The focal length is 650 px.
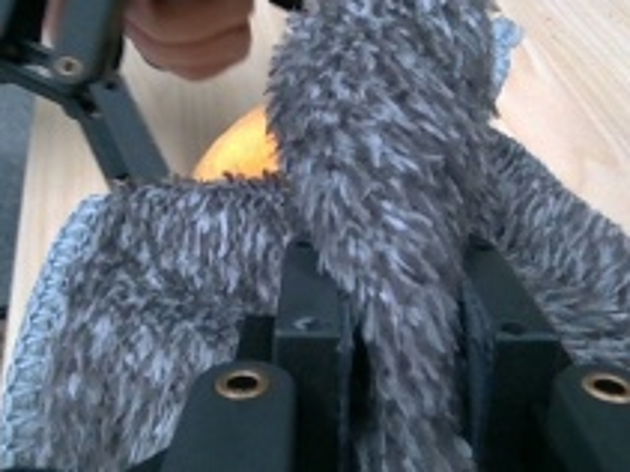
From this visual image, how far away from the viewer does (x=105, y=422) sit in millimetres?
83

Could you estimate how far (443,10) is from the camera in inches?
3.63

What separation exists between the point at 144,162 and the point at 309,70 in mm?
74

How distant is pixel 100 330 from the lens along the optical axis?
3.47 inches

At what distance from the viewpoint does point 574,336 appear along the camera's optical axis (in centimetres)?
9.4

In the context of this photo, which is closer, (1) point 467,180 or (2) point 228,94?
(1) point 467,180

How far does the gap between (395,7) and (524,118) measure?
0.23 metres

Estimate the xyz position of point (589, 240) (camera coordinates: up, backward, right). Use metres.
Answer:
(-0.001, -0.113, 0.048)

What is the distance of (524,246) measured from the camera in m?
0.12

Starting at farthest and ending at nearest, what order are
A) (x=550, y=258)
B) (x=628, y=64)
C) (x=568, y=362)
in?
(x=628, y=64), (x=550, y=258), (x=568, y=362)

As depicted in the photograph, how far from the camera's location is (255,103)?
0.33 meters

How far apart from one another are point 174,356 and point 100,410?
1.1cm

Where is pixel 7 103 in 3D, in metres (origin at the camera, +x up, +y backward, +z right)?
(0.326, -1.593, -0.754)

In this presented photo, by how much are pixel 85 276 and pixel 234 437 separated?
4.3 cm

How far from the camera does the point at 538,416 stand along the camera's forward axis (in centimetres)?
7.2

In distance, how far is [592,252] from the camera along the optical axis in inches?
4.37

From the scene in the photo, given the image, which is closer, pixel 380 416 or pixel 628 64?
pixel 380 416

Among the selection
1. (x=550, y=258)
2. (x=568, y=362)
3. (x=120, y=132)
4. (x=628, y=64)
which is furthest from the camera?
(x=628, y=64)

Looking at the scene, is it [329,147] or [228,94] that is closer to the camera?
[329,147]

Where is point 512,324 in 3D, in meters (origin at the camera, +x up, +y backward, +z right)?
(-0.010, -0.075, 0.023)

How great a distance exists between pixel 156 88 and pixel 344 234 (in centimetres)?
29.3

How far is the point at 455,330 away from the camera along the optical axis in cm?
8.3

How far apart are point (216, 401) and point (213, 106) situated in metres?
0.29
